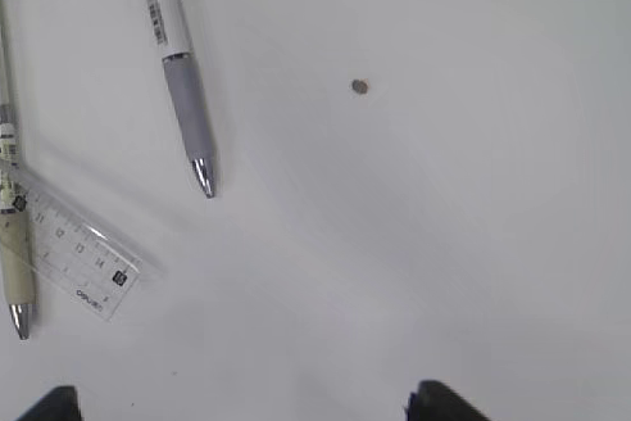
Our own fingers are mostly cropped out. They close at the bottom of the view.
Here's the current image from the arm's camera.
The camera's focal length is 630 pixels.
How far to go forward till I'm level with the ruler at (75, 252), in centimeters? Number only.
13.3
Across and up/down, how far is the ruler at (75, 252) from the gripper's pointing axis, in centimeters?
left by 6.4 and down by 2.4
